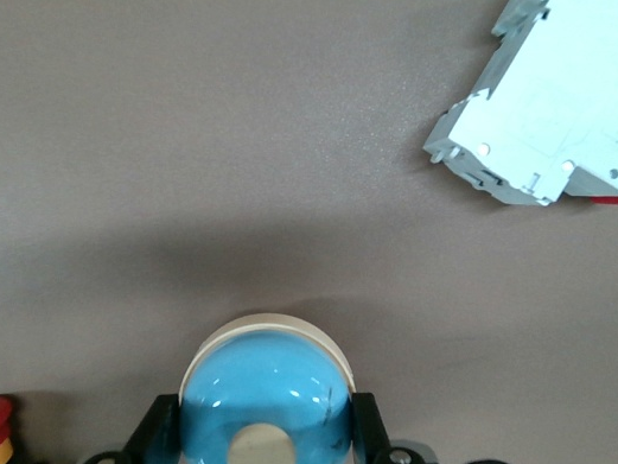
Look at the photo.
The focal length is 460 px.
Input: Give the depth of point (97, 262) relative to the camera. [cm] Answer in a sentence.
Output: Point (97, 262) appears at a camera distance of 18.9cm.
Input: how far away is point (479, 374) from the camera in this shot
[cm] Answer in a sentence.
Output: The depth of point (479, 374) is 19.5cm.
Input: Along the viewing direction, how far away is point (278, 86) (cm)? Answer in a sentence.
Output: In this image, the depth of point (278, 86) is roughly 18.5cm.
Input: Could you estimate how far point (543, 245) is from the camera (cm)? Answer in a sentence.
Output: Along the camera's viewing axis, point (543, 245) is 19.2cm out.
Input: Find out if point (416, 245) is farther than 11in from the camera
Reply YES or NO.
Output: NO
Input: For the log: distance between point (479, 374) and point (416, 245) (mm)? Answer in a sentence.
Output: Measured in 3D, the distance from point (479, 374) to point (416, 245) is 62mm.
